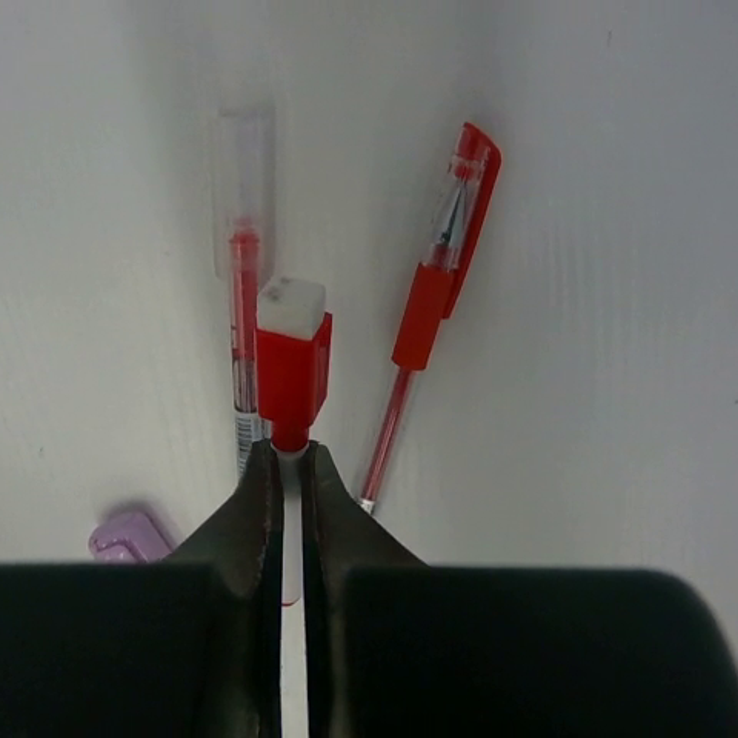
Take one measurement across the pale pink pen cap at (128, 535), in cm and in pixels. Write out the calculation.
Real span ≈ 2.4 cm
Edges: (91, 535), (163, 535)
Span in pixels = 163 − 91 = 72 px
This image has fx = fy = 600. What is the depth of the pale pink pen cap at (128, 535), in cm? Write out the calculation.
Depth = focal length × real span / span in pixels = 600 × 2.4 / 72 = 20.0 cm
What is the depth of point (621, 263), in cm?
16.1
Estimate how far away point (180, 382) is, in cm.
19.1
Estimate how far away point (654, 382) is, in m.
0.173
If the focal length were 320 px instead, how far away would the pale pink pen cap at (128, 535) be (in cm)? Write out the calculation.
Depth = focal length × real span / span in pixels = 320 × 2.4 / 72 = 10.7 cm
